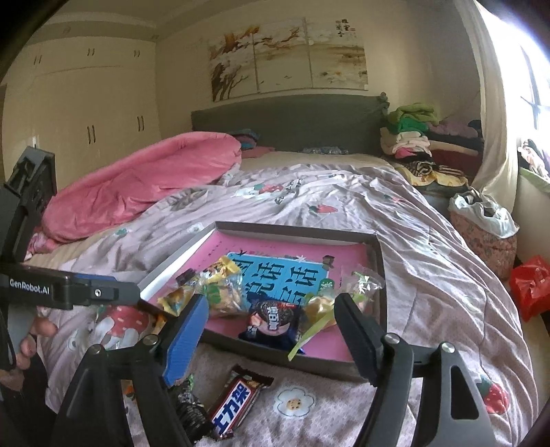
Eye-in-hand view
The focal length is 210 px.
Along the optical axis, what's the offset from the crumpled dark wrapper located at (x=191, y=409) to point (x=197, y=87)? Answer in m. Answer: 1.9 m.
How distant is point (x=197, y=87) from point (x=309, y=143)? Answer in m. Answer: Around 1.7 m.
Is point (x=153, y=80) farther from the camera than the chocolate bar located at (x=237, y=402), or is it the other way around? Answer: Point (x=153, y=80) lies farther out.
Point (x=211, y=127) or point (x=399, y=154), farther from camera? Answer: Point (x=211, y=127) is further away.
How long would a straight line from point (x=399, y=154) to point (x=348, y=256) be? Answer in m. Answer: Close to 1.4 m.
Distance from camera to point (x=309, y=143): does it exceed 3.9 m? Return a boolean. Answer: false
